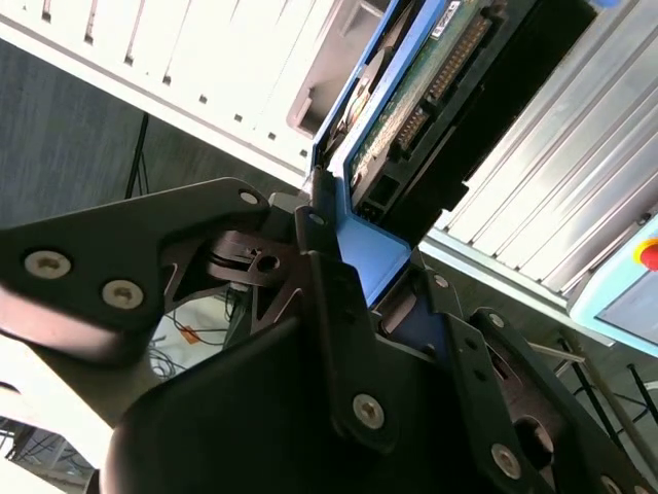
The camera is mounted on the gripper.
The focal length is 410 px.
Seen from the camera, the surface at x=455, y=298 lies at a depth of 5 inches.
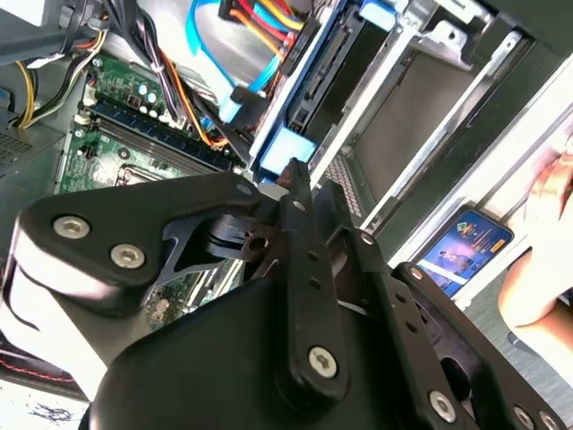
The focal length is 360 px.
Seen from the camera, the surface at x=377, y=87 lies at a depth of 7 inches.
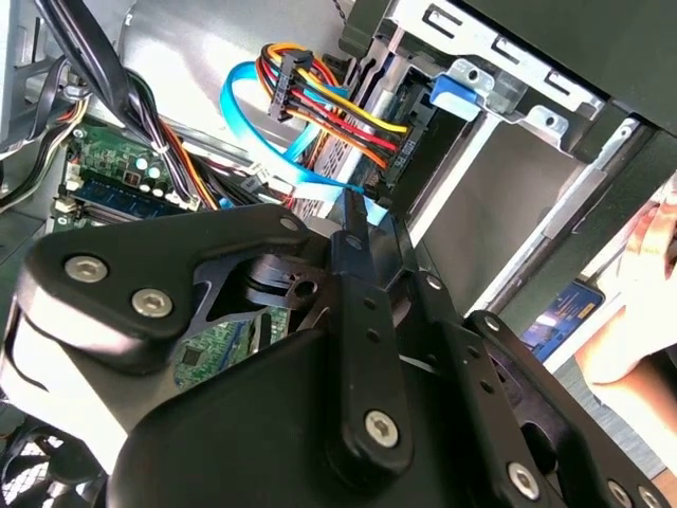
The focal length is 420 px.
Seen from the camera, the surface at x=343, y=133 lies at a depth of 6 inches.
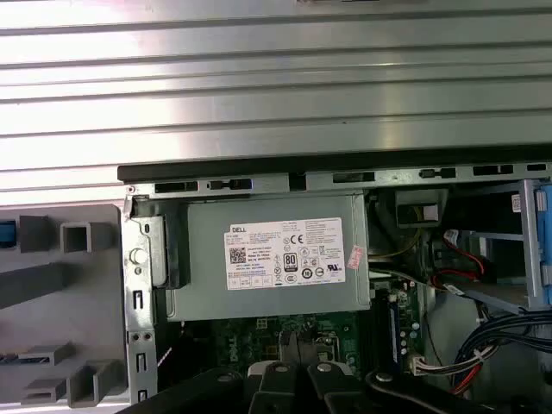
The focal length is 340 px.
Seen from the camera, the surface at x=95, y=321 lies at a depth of 14 inches.
